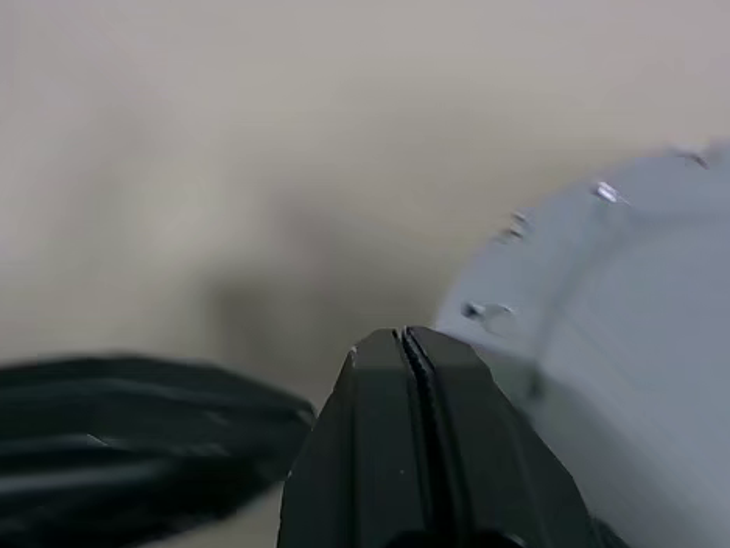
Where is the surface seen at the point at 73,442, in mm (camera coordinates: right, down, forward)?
(-46, 27, 94)

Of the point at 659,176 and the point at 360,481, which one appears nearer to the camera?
the point at 360,481

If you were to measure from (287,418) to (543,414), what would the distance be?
0.040m

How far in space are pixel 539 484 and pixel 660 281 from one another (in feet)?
0.154

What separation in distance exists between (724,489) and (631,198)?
1.85 inches

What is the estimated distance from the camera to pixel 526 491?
0.202 ft

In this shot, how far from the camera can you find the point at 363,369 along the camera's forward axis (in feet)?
0.256

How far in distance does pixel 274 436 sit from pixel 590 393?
4.8cm

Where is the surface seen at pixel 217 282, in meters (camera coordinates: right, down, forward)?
(-0.048, 0.003, 0.196)

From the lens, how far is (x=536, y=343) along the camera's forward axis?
0.306 ft

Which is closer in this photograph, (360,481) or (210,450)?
(360,481)

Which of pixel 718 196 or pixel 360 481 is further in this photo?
pixel 718 196

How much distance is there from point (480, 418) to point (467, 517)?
0.012 metres

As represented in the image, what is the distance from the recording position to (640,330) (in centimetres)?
9.1

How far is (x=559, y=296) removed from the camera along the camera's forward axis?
96 mm

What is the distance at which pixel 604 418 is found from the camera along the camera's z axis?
0.085 meters

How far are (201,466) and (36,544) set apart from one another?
0.030 meters

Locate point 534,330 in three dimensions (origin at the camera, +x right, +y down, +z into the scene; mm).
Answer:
(25, 9, 94)

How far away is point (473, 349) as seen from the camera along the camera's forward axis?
0.093m

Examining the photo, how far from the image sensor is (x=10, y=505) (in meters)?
0.092

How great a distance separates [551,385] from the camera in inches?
3.54
